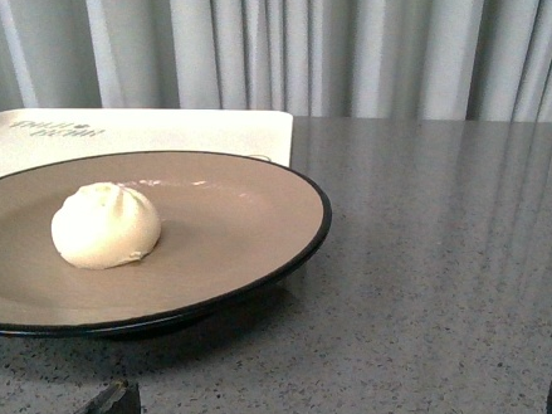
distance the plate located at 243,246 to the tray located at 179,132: 13.5 inches.
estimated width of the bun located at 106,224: 2.2 inches.
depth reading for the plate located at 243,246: 11.6 inches.
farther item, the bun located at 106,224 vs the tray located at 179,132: The tray.
